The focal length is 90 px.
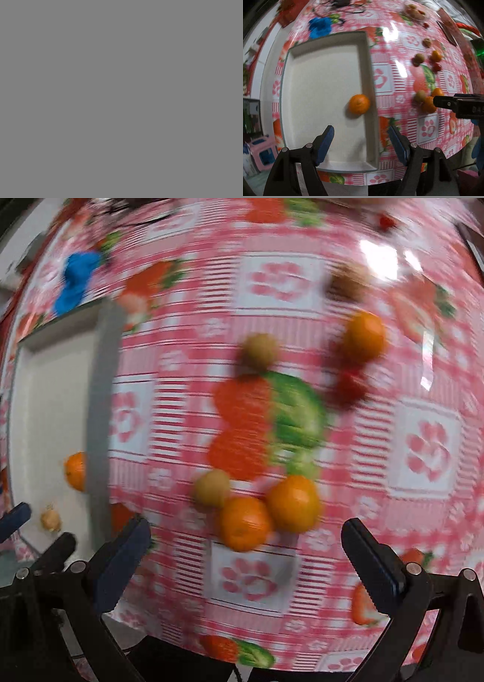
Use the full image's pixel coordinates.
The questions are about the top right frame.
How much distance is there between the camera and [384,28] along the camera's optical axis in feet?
0.751

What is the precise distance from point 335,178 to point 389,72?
0.329m

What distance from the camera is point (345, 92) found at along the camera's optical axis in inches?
8.38

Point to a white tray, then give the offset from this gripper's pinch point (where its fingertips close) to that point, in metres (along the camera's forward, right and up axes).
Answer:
[327, 93], offset (0.082, -0.081, 0.056)

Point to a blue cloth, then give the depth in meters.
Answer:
[320, 27], 0.211 meters

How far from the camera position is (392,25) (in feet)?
0.755

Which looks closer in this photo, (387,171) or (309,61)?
(387,171)

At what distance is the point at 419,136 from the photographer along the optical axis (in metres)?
0.203

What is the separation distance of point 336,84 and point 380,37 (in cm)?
19.6

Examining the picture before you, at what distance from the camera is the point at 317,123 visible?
0.681 ft

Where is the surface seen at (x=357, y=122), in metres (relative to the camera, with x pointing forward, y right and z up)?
(0.206, -0.009, -0.046)

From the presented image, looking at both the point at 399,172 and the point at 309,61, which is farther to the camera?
the point at 309,61

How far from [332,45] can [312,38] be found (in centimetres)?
9.7

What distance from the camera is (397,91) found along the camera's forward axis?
0.702ft

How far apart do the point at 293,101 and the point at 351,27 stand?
0.292m

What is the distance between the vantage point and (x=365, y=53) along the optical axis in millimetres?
213

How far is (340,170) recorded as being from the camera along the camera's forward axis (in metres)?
0.164

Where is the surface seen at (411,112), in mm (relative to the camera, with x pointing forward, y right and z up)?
(209, 127, -24)
